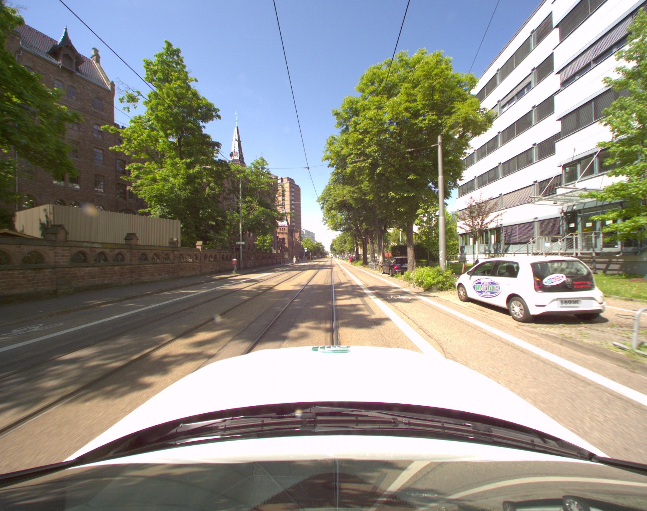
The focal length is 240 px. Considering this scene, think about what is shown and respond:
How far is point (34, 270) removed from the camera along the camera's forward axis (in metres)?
8.96

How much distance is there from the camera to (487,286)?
6631 millimetres

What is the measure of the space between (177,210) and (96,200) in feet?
60.0

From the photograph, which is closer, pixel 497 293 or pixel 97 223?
pixel 497 293

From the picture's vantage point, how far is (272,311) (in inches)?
261

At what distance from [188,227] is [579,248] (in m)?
28.0

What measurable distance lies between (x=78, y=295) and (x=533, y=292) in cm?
1562

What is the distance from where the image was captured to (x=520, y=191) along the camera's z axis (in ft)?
71.3

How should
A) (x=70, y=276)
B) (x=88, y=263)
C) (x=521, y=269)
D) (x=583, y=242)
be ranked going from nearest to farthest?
(x=521, y=269)
(x=70, y=276)
(x=88, y=263)
(x=583, y=242)

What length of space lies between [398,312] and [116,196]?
42.8 m

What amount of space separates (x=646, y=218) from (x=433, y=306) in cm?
943

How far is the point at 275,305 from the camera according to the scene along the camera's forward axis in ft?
24.6

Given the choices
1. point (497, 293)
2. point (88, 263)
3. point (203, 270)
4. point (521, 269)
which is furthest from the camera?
point (203, 270)

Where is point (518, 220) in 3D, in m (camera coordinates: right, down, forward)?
(17.19, -2.97, 21.86)

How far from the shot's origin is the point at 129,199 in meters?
35.5

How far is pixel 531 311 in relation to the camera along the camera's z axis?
5280mm

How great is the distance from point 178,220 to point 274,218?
1961cm

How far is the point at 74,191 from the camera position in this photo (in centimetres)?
2855

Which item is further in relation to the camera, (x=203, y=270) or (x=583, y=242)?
(x=203, y=270)

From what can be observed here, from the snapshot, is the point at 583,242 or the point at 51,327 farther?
the point at 583,242

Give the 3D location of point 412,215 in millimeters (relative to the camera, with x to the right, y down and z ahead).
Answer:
(5397, -2468, 15536)

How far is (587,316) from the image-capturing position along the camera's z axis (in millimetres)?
5421

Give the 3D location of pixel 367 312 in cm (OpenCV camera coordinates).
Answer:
(105, 152, 640)
